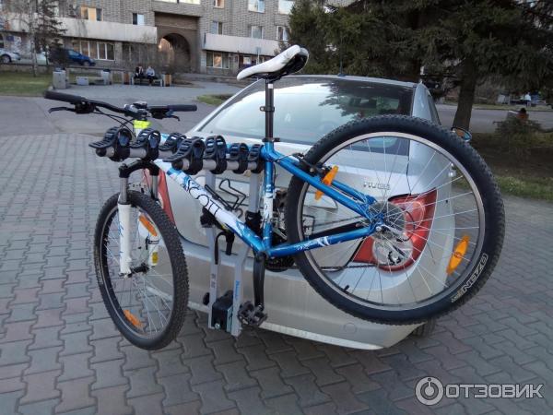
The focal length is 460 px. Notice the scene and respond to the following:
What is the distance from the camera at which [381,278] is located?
88.8 inches

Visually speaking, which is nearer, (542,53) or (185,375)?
(185,375)

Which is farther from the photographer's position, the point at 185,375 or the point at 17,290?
the point at 17,290

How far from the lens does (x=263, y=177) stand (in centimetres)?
230

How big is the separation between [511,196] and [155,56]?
31.8 m

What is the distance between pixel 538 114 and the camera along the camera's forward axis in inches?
1222

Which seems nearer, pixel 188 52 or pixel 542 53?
pixel 542 53

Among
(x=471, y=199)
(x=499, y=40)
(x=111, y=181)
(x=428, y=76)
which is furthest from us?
(x=428, y=76)

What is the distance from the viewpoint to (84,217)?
5.35m

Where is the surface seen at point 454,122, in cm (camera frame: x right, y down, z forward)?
(449, -214, 1169)

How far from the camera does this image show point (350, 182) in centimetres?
229

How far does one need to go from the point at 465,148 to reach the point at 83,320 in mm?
2663

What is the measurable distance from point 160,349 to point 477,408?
1771 mm

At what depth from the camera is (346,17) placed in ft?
29.7

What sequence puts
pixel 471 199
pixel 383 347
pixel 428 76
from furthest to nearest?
pixel 428 76 → pixel 383 347 → pixel 471 199

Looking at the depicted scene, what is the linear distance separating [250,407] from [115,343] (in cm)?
103

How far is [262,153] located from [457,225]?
134 cm

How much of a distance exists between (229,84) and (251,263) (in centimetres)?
3805

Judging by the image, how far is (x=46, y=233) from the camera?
4766mm

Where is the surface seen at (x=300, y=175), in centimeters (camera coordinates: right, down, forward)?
(11, -14, 211)

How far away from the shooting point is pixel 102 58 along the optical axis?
49.3m

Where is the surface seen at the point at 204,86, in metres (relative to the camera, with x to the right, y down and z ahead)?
(-5.35, -8.97, 34.38)

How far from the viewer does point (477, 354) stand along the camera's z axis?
3025mm
